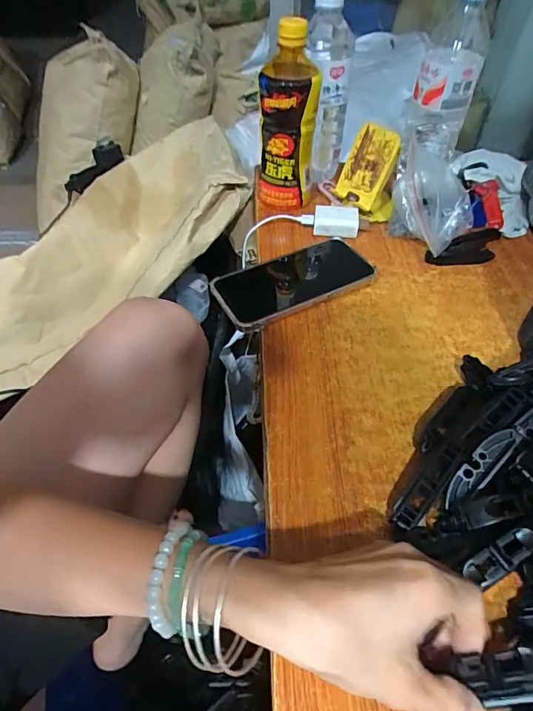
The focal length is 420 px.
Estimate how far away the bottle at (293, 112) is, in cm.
50.4
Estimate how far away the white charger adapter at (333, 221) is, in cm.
51.7
